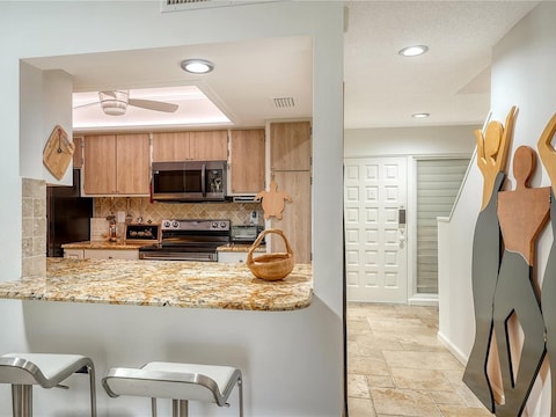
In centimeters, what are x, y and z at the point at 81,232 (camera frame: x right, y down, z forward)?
(-239, 29, 448)

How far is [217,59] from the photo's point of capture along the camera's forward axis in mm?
1937

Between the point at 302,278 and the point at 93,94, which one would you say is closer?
the point at 302,278

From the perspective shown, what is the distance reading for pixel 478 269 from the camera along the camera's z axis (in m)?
2.75

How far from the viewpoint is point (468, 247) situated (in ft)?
10.3

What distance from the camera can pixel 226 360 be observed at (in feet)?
5.70

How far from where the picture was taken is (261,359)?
1.73m

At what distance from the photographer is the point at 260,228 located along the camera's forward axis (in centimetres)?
441

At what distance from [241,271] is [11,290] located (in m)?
1.08

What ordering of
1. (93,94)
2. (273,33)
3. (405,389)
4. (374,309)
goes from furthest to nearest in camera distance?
(374,309) → (93,94) → (405,389) → (273,33)

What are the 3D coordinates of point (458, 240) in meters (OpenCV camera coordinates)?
(1.49, 0.27, 3.35)

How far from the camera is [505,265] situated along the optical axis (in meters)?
2.37

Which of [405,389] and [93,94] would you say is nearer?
[405,389]

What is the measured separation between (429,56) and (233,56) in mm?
1615

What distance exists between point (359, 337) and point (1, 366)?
3282mm

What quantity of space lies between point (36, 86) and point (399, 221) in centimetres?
444

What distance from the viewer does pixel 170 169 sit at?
4.11 m

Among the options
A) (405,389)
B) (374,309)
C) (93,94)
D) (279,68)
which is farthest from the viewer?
(374,309)

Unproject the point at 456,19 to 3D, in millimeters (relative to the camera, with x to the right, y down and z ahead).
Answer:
(1008, -1076, 2281)

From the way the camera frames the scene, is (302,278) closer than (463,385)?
Yes

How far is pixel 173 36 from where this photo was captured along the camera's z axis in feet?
5.59

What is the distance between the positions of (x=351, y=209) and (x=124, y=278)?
3903 mm

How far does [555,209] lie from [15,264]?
261 cm
